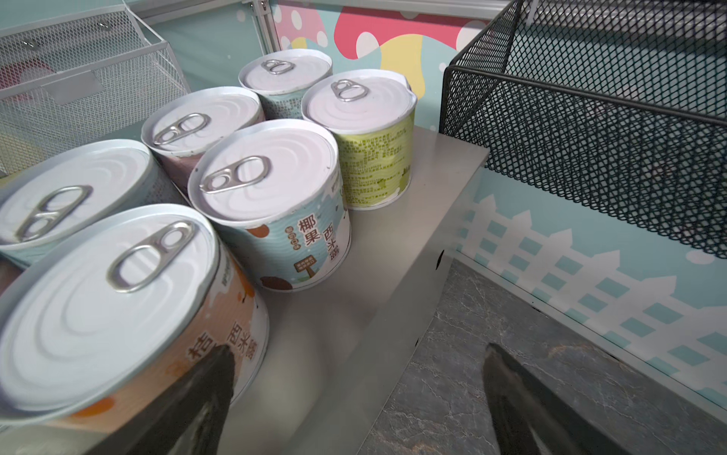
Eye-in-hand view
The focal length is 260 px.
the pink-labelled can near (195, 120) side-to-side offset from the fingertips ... Left: 4.1 inches.
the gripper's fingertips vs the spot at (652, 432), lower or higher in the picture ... Higher.
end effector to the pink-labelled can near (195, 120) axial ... 4.5 inches.
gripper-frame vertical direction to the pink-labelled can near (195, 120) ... Up.
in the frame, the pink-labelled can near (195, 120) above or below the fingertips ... Above.
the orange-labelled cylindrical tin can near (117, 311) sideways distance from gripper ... Left: 3.2 inches.
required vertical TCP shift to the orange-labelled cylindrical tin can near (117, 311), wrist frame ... Up: 0.9 inches.
